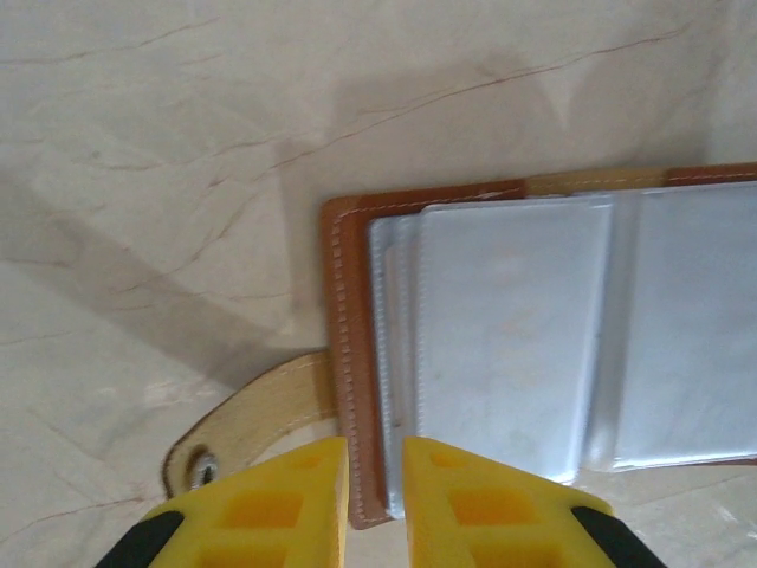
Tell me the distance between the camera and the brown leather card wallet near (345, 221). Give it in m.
0.118 meters
